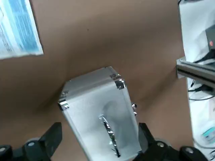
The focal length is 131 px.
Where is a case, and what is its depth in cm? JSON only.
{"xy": [100, 110], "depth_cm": 30.0}
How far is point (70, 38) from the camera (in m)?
0.383
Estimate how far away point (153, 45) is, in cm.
43.9
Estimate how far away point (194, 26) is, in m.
0.455
